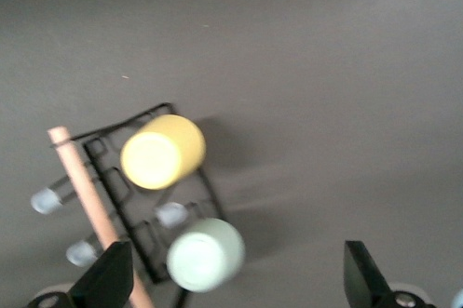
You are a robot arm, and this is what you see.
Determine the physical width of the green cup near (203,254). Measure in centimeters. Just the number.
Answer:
6.6
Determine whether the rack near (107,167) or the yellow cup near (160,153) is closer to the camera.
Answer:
yellow cup
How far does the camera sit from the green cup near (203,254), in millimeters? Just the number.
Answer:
362
